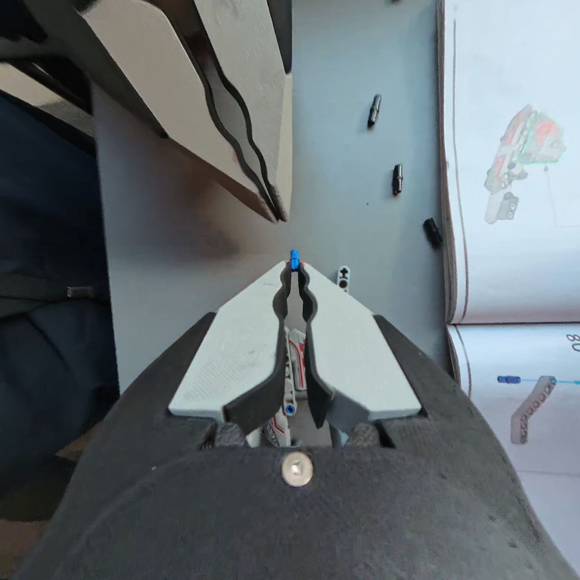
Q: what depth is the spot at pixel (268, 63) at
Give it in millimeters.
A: 103 millimeters
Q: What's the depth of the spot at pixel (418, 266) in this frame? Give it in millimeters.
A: 162 millimeters
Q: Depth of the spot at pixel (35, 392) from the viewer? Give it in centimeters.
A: 19.4 centimeters
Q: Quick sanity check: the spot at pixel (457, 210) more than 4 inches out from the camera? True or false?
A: true
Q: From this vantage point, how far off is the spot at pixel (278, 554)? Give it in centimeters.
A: 4.0 centimeters
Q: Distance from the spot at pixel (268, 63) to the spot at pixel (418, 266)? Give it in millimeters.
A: 130 millimeters
